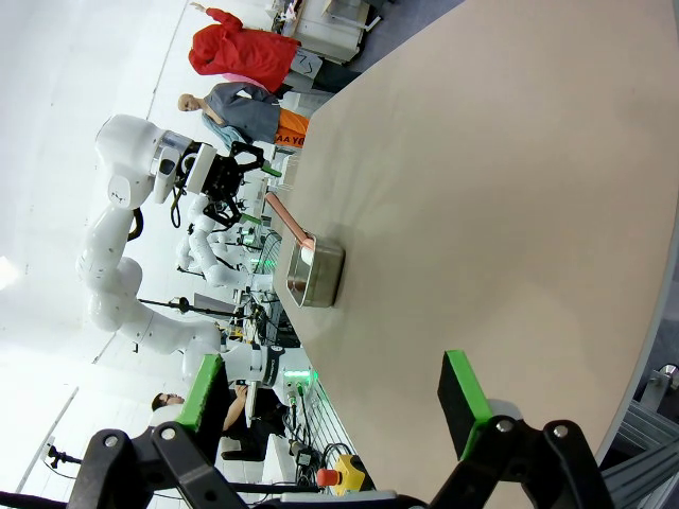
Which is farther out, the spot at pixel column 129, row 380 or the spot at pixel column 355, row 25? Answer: the spot at pixel column 129, row 380
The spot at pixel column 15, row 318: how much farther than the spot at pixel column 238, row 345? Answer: 2.54 m
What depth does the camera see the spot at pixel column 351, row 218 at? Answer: 0.66 m
